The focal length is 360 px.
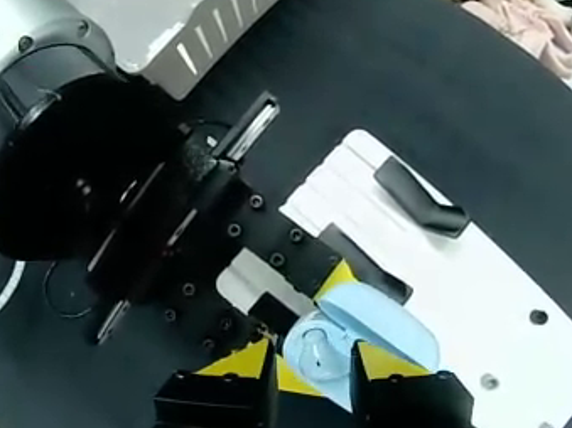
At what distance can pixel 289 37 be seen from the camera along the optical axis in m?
0.292

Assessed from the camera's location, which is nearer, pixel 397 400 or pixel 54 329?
pixel 397 400

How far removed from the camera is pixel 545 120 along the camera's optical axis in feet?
0.797

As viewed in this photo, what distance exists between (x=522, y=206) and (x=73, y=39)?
1.038 ft

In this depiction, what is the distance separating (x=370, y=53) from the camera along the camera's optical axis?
0.911 ft

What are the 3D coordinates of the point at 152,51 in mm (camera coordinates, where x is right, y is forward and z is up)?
(-95, 218, 112)

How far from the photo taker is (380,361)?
9.1 centimetres

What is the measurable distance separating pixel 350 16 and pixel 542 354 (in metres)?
0.334

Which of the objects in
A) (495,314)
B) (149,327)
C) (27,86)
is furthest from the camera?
(149,327)

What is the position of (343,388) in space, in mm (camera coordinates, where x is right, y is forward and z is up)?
(20, 118, -64)

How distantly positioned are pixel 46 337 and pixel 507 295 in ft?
1.327

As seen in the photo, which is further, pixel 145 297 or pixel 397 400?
pixel 145 297

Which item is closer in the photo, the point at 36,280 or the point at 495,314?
the point at 495,314

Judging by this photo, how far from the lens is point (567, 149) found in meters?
0.235

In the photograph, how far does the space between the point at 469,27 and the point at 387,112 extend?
0.132 m

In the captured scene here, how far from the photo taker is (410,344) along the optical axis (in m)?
0.109

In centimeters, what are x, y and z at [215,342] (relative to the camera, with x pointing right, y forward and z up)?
(-2.9, 13.3, -5.1)

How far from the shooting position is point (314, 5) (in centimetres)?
29.6

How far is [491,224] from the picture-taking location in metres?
0.237

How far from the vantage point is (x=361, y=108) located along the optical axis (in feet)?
0.882

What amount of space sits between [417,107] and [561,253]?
0.170m

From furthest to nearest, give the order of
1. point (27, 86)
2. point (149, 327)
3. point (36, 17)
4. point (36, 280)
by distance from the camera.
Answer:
point (36, 280) > point (149, 327) > point (36, 17) > point (27, 86)

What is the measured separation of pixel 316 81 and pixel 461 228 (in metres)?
0.166
